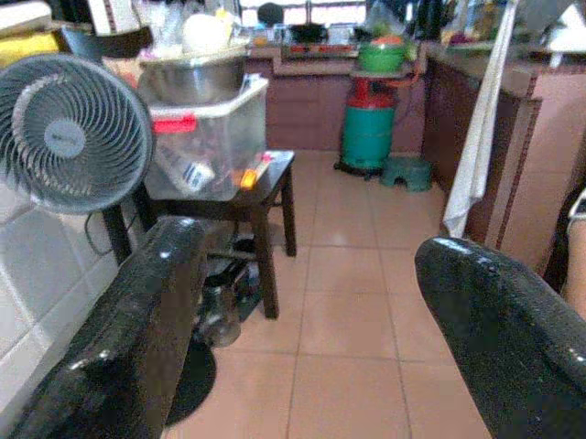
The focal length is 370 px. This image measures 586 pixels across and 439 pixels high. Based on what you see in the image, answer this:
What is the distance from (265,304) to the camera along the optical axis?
1170 mm

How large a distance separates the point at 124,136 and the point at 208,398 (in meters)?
0.694

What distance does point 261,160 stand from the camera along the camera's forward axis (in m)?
1.204

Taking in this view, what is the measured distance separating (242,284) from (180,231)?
3.606 ft

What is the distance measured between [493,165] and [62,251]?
1288 mm

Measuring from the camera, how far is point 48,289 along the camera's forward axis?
84.7 cm

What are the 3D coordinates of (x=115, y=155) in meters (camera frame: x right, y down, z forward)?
(-0.302, -0.107, 0.619)

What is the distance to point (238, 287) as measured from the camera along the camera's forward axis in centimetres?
115.1

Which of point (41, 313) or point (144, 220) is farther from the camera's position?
point (144, 220)

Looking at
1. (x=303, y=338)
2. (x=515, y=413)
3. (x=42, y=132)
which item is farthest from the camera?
(x=303, y=338)

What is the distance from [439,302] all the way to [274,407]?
959mm

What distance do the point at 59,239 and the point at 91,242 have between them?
0.331 ft

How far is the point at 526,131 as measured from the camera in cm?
105.5

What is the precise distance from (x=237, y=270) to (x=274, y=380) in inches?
13.08

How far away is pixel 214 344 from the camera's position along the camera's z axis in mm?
1106

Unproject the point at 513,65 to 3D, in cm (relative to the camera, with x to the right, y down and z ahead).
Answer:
(62.8, -45.1, 107.6)

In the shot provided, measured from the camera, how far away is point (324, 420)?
0.904 m

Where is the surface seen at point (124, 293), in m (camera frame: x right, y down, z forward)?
(-0.030, 0.013, 0.064)

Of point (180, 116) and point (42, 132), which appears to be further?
point (180, 116)

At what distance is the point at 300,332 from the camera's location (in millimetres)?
1152

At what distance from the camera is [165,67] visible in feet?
2.748

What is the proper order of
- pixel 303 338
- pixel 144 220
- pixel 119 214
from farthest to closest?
pixel 303 338, pixel 144 220, pixel 119 214

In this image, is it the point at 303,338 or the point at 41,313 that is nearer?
the point at 41,313
